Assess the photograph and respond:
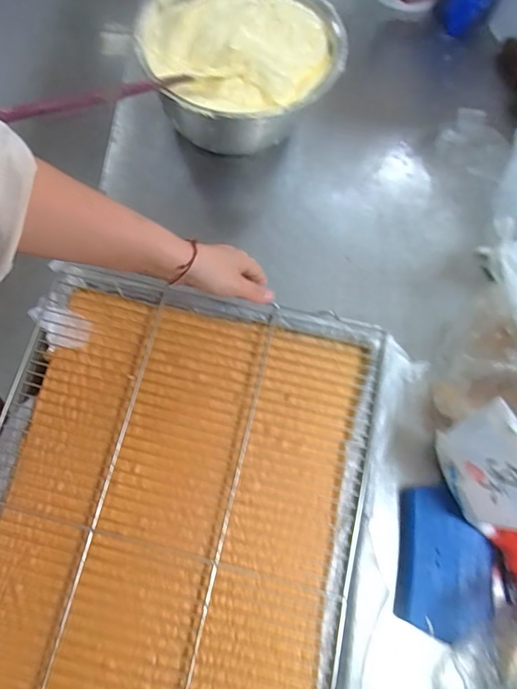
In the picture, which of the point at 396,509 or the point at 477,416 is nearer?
the point at 477,416

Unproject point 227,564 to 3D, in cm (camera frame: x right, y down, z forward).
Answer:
(-3.4, 22.5, 45.6)

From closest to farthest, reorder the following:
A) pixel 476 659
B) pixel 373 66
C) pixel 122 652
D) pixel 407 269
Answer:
1. pixel 122 652
2. pixel 476 659
3. pixel 407 269
4. pixel 373 66

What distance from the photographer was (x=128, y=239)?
1.324 ft

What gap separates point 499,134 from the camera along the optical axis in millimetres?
699

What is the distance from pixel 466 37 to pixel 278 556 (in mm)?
798

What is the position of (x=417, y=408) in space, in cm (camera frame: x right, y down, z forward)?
(18.1, 7.7, 56.3)

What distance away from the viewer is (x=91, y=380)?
0.489 m

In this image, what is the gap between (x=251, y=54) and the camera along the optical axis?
0.571 m

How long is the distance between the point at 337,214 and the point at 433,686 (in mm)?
553

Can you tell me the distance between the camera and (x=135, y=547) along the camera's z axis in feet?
1.460

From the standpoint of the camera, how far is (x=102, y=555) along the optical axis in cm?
43.6

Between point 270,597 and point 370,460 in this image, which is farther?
point 370,460

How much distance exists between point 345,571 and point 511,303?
32.5 centimetres

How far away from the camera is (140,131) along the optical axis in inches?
25.89

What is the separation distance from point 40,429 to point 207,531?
21.0cm

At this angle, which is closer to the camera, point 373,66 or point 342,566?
point 342,566

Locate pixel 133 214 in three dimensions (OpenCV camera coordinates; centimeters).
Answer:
(-11.2, -11.3, 40.1)

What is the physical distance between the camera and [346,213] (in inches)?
25.61

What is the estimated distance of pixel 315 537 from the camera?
473 millimetres

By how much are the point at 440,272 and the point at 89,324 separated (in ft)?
1.458

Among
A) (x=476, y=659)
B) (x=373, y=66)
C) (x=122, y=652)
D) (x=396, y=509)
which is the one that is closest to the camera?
(x=122, y=652)

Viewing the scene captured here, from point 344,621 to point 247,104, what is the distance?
58.2 cm
